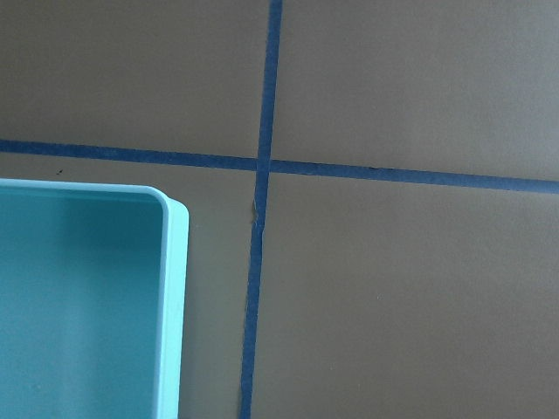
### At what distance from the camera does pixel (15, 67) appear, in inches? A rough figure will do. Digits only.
13

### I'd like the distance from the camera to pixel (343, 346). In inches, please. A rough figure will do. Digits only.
13

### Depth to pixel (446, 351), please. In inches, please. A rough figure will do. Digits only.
13

